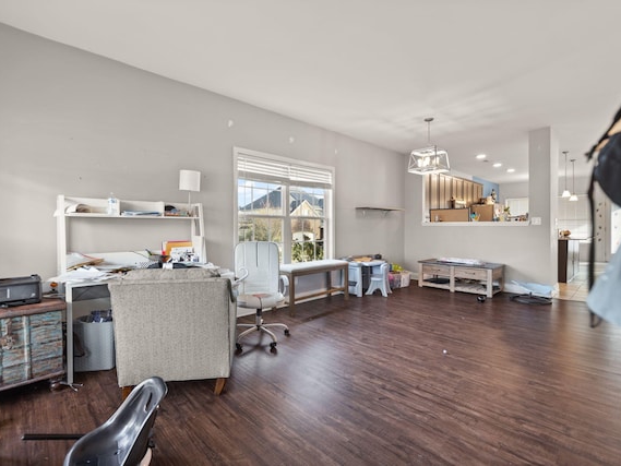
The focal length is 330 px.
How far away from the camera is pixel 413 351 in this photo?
10.1 ft

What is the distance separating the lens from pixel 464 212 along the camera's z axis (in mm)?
6582

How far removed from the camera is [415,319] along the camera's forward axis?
4156 mm

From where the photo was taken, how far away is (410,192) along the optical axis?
23.8 ft

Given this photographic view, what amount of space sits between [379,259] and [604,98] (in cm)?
383

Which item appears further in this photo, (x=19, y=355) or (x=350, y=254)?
(x=350, y=254)

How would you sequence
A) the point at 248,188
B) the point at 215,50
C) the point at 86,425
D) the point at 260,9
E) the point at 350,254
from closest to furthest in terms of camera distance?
1. the point at 86,425
2. the point at 260,9
3. the point at 215,50
4. the point at 248,188
5. the point at 350,254

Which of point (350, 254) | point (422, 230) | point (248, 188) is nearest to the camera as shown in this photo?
point (248, 188)

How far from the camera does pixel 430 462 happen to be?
5.43 ft

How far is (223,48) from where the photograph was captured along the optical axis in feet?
10.0

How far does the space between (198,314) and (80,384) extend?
3.84 feet

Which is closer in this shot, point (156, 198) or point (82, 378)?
point (82, 378)

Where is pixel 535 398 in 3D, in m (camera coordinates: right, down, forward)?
(1.53, 1.13, 2.22)

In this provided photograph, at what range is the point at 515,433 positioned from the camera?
186cm

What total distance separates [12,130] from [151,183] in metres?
1.16

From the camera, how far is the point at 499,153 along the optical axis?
723 cm

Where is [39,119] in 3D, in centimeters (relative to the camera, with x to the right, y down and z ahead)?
(-238, -100, 286)

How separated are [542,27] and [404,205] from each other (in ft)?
15.6

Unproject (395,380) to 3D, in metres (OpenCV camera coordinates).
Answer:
(0.65, 1.13, 2.51)

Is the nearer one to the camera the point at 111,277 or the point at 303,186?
the point at 111,277

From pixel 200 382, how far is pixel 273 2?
2.95 m

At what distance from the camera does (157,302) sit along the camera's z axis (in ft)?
6.99

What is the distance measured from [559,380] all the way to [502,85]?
10.3 feet
